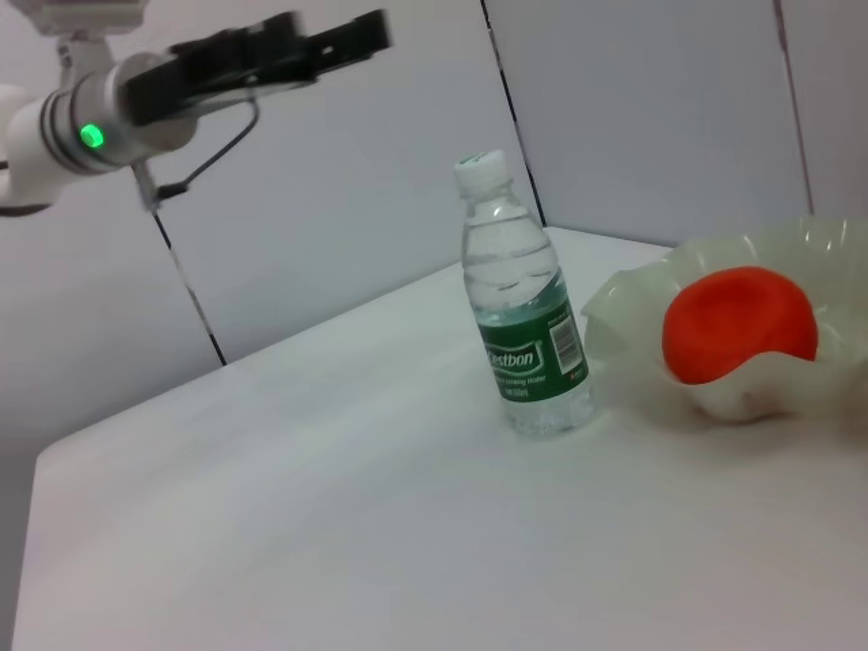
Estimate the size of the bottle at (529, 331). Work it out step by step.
Actual size ≈ 17.9 cm
Edges: (474, 156), (561, 431)
Size in the image = √((561 − 474)² + (431 − 156)²) = 288 px
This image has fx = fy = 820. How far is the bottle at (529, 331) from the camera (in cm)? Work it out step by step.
Distance = focal length × actual size / size in the image = 820 × 17.9 / 288 = 51.0 cm
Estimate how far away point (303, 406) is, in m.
0.71
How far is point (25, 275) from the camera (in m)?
0.81
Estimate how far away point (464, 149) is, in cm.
95.1
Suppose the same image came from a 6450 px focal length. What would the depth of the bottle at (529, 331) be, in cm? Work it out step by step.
Distance = focal length × actual size / size in the image = 6450 × 17.9 / 288 = 400.9 cm
